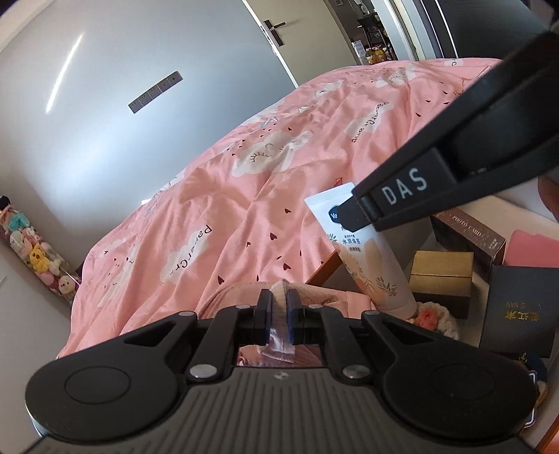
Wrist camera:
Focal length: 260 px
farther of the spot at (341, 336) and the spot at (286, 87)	the spot at (286, 87)
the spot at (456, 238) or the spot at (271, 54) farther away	the spot at (271, 54)
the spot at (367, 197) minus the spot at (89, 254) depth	-85cm
